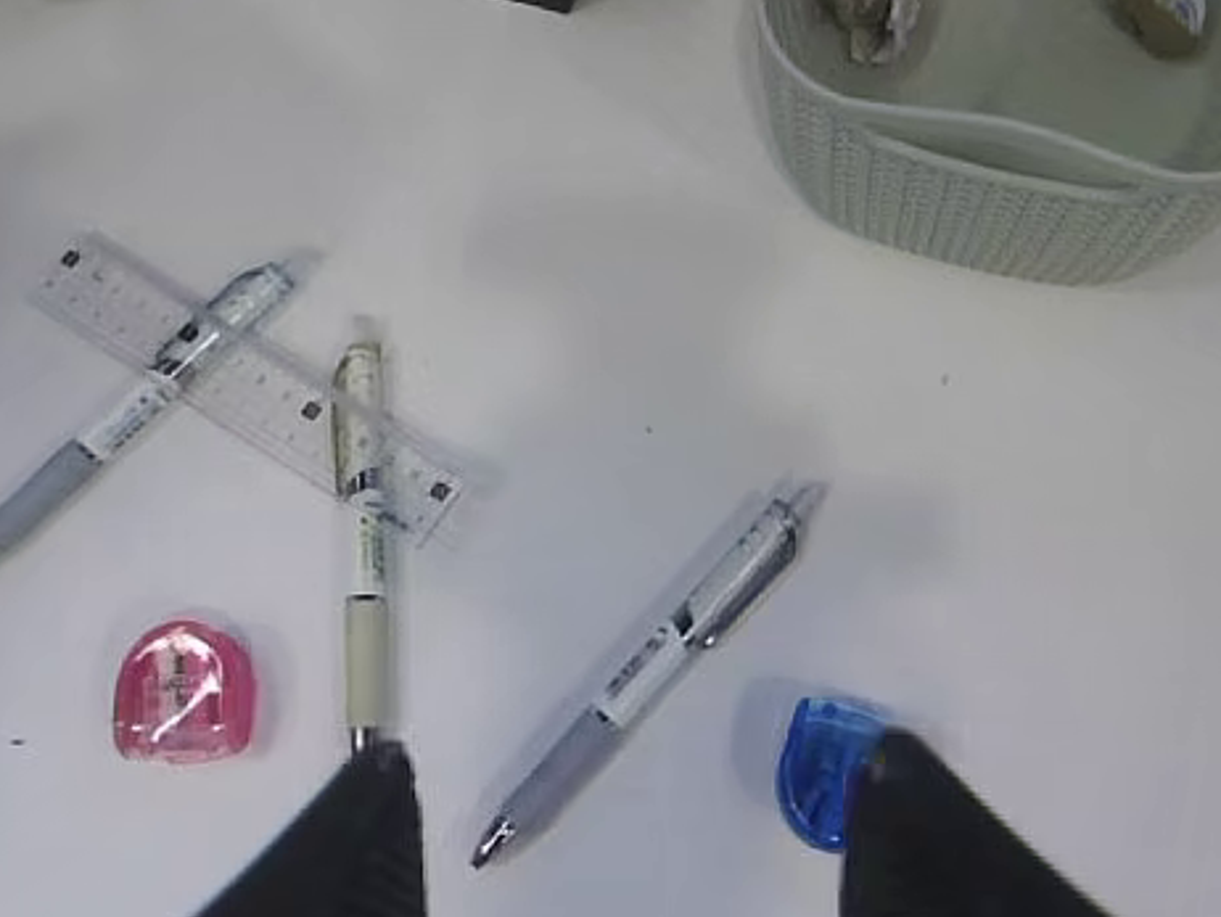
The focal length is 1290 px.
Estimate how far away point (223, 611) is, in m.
0.40
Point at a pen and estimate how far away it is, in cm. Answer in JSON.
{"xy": [765, 550], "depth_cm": 38.8}
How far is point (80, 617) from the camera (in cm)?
40.6
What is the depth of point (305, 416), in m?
0.41
